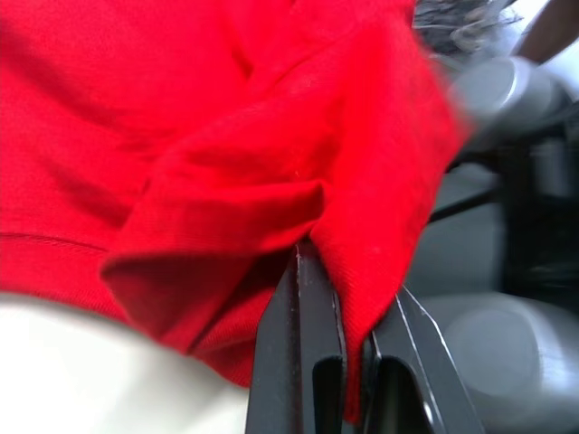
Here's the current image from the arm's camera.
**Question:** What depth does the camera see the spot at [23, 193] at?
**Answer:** 10 cm

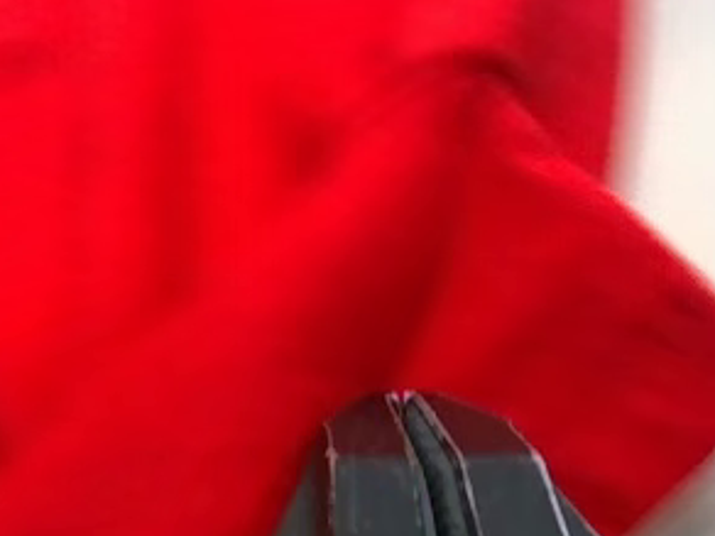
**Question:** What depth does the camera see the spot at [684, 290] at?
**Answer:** 11 cm

